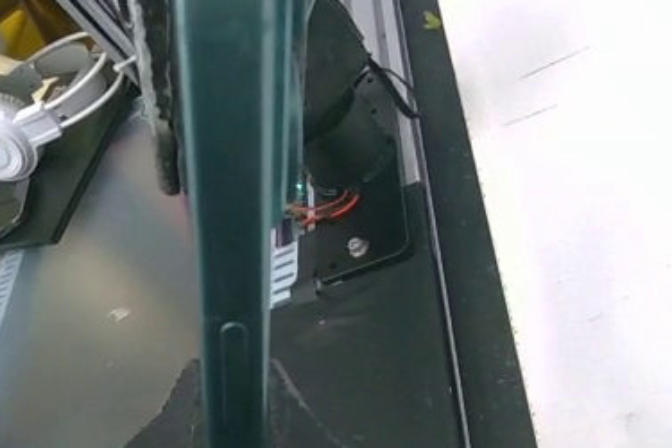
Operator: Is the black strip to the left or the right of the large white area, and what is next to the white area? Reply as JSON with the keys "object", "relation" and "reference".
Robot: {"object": "black strip", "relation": "next to, on the left of", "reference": "large white area"}
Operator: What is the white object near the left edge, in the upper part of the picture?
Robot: It looks like a pair of white headphones.
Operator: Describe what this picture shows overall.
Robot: A dark green bar runs down the middle of the view, in front of a dark, partly shiny surface with some equipment and red wires on it. White headphones are at the upper left. A bright white area with a few faint marks fills the right side.
Operator: How far is the point at (233, 122) from the end of the gripper fingers, in cm? Format: JSON
Robot: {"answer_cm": 9.3}
